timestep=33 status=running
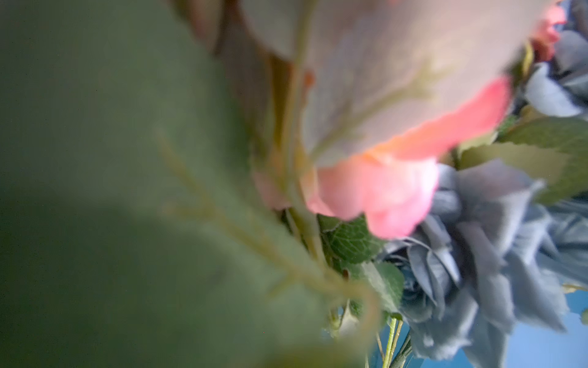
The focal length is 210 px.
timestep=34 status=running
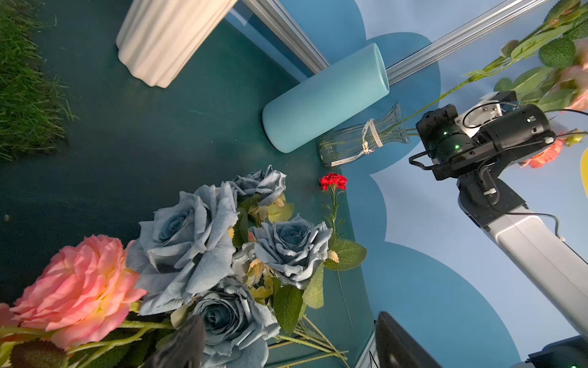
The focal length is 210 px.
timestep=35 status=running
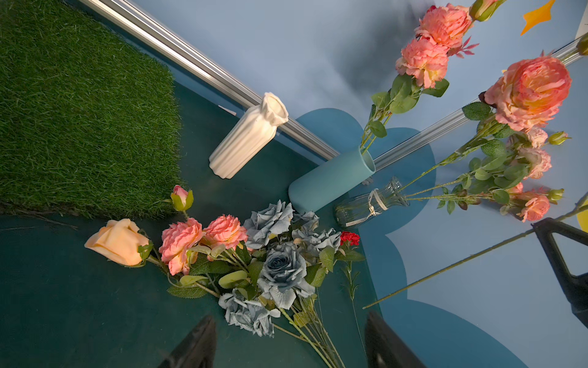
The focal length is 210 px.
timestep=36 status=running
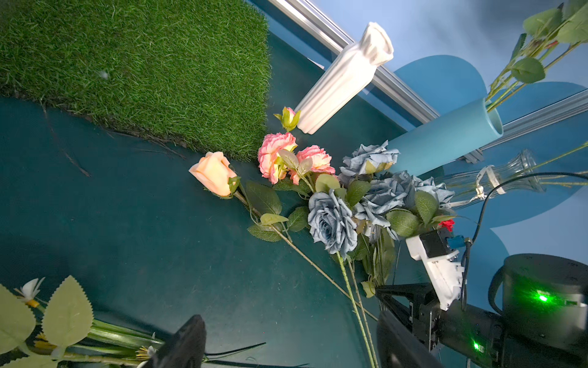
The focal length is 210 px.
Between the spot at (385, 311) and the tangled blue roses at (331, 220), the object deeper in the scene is the tangled blue roses at (331, 220).
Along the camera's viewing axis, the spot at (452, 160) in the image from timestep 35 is 436 mm out.
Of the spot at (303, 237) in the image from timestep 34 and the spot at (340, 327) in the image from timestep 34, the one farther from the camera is the spot at (340, 327) in the image from timestep 34.
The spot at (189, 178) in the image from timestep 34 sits 252 mm from the camera.
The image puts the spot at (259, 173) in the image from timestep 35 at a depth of 490 mm.
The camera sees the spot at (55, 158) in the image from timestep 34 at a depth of 165 mm.
